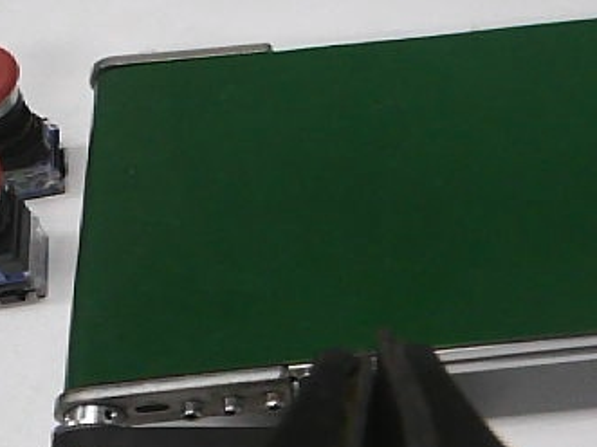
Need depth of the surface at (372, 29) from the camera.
About 48.7 centimetres
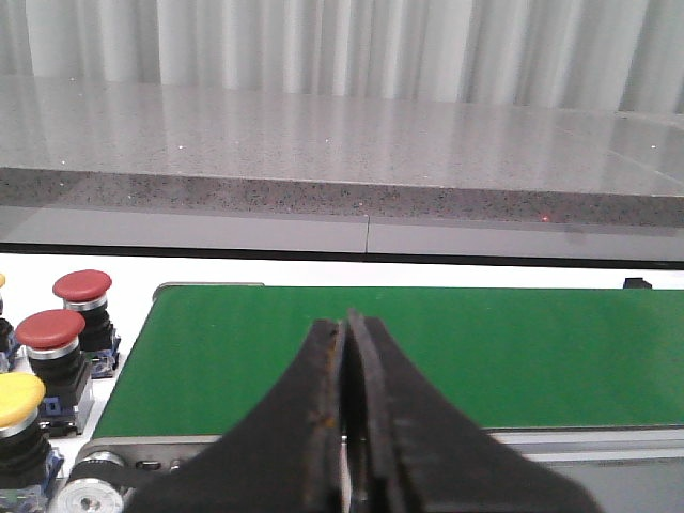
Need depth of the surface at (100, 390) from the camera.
About 38.7 centimetres
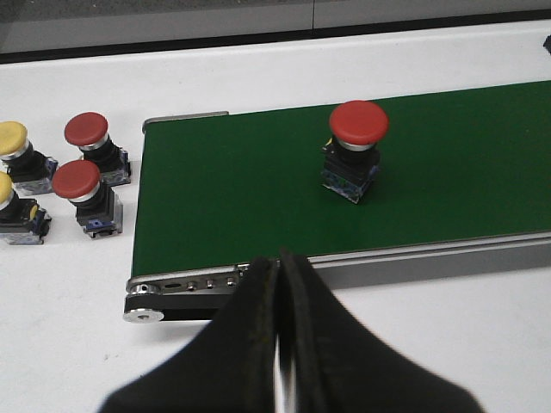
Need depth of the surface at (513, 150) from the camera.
About 35.5 centimetres
